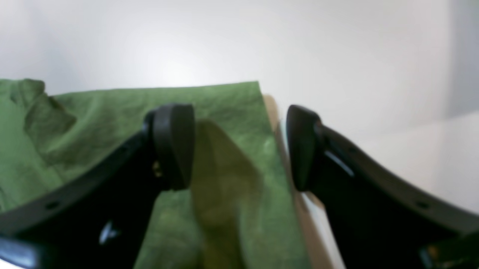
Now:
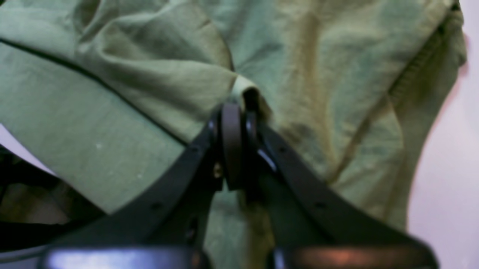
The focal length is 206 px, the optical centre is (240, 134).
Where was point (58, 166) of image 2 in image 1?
out of view
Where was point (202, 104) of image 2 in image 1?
out of view
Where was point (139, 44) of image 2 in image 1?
out of view
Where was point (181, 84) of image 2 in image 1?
out of view
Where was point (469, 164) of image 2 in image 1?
out of view
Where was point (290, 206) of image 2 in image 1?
on the gripper
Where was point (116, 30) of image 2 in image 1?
out of view
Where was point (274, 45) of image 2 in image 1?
out of view
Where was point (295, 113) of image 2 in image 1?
out of view
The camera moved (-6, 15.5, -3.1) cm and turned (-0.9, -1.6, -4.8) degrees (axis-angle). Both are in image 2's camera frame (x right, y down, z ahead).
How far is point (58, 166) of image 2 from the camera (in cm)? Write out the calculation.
Same point in image 1: out of view, so can't triangulate
Estimated depth ≈ 16.1 cm
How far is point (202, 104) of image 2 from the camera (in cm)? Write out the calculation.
Same point in image 1: out of view, so can't triangulate
Estimated depth ≈ 12.4 cm
